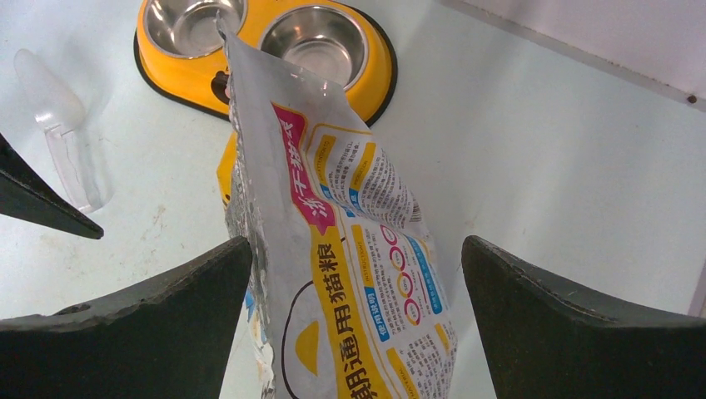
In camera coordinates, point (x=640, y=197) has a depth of 431 millimetres.
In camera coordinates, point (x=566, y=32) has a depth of 476 millimetres.
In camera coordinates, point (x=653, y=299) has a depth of 403 millimetres.
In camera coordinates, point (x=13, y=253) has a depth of 443 millimetres.
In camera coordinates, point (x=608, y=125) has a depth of 454 millimetres.
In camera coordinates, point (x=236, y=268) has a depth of 132 millimetres.
